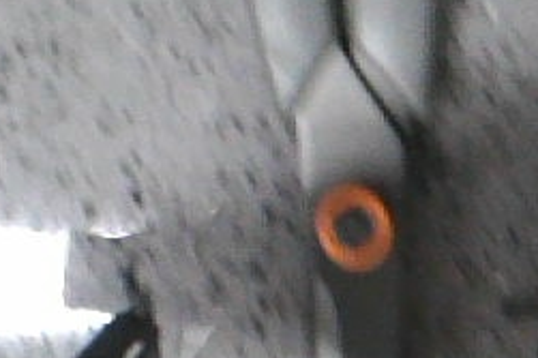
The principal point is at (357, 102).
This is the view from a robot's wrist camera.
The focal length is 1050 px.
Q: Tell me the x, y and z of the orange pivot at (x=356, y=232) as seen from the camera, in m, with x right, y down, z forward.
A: (0.000, 0.019, 0.151)
